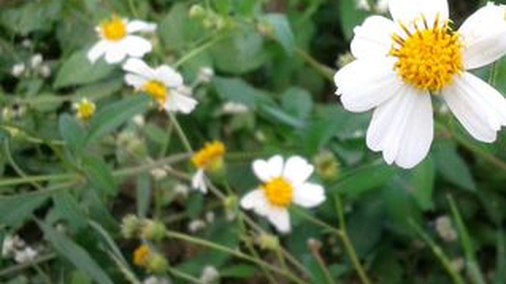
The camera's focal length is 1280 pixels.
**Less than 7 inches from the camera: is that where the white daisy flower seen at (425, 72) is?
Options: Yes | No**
No

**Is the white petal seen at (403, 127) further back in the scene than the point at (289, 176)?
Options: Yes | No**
No

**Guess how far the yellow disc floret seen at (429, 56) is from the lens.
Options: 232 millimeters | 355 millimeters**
232 millimeters

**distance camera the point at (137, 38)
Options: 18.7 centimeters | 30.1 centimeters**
30.1 centimeters

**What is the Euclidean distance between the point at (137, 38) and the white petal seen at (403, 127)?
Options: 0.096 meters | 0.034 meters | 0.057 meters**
0.096 meters

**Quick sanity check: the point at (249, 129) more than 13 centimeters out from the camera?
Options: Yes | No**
Yes

